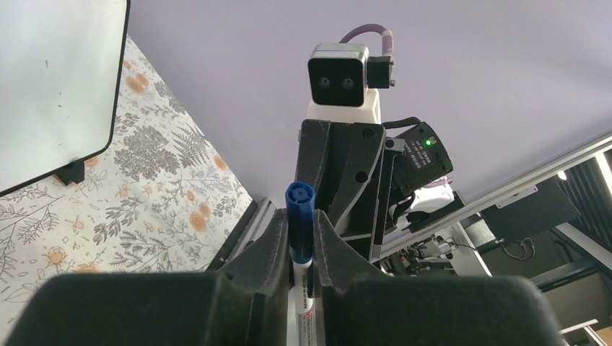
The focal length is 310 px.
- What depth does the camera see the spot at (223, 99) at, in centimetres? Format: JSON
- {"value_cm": 78.5}
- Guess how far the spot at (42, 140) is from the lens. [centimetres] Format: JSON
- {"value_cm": 31.3}
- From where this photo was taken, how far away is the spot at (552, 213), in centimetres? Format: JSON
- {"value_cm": 85.0}
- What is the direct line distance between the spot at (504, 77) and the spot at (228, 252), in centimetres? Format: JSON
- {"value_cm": 71.4}
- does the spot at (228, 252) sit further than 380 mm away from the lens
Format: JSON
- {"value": true}
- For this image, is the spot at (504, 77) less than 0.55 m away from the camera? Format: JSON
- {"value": false}
